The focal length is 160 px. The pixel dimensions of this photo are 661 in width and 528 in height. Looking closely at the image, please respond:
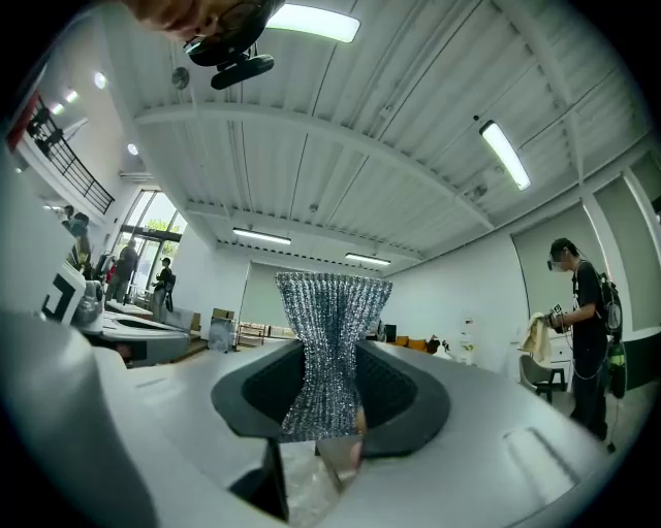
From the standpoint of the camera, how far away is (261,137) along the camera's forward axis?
130.7cm

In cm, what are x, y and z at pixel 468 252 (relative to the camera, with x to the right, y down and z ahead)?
(284.0, -25.1, 259.6)

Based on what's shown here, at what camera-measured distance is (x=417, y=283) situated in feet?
12.282

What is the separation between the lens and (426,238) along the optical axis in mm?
3002

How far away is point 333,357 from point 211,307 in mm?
4775

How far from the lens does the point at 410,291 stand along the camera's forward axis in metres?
3.912

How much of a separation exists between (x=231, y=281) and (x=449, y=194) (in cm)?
495.7

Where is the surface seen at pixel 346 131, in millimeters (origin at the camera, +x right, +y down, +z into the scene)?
(146, -1249, 1195)

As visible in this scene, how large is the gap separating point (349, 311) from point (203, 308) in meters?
4.865

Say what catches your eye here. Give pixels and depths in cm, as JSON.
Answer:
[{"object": "scrubber", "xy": [328, 340], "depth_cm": 9.8}]

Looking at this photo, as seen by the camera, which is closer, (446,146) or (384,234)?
(446,146)

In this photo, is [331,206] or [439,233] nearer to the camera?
[331,206]

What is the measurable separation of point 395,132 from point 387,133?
7.3 centimetres

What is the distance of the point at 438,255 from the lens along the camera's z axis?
10.428ft

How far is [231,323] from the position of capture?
3.280 m

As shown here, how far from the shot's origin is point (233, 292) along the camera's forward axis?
3.780m

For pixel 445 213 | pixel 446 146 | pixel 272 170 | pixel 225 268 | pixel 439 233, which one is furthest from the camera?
pixel 225 268

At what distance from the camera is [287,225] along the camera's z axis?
2.749m
